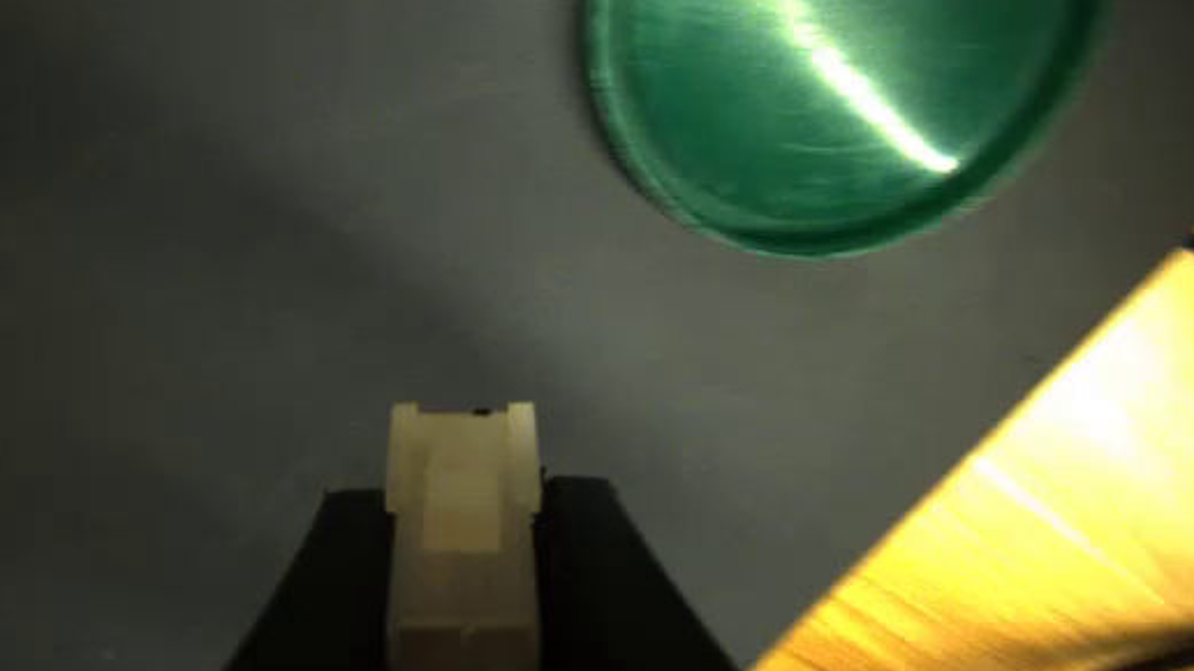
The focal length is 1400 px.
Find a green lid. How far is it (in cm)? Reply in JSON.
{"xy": [843, 3], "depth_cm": 19.5}
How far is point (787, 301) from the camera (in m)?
0.210
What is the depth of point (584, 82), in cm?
19.8
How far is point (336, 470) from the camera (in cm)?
22.2
